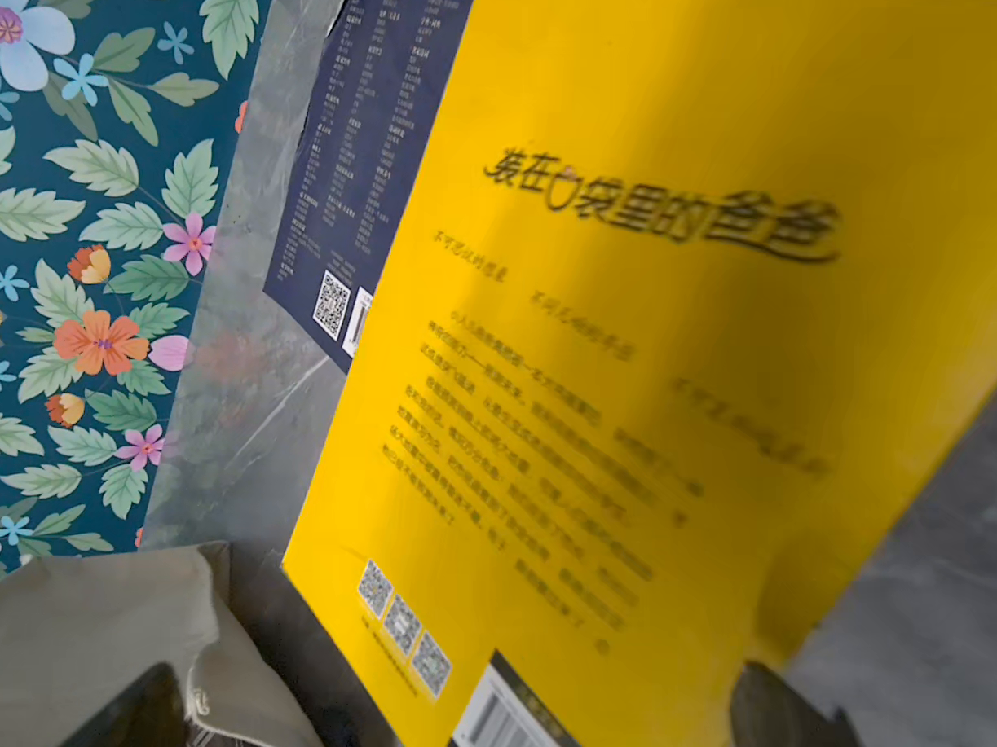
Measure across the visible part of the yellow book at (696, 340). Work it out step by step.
True size ≈ 13.7 cm
Edges: (429, 140), (910, 500)
Size in pixels = √((910 - 429)² + (500 - 140)²) = 601 px
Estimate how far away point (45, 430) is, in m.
0.588
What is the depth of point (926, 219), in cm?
9.0
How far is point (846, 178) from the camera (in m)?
0.097
